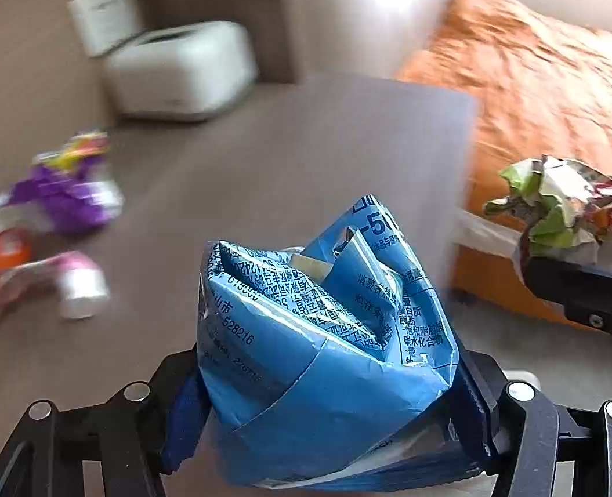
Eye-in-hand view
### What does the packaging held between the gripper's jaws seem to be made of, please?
Thin, glossy plastic film

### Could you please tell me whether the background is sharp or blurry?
It is blurry.

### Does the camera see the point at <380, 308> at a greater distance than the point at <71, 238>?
no

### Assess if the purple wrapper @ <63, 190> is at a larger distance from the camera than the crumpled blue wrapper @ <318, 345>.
yes

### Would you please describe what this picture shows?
A gripper holds a crumpled blue wrapper above a dark tabletop, with other colourful items and an orange cover blurred in the background.

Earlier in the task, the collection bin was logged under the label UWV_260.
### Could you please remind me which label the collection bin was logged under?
The collection bin was logged under the label UWV_260.

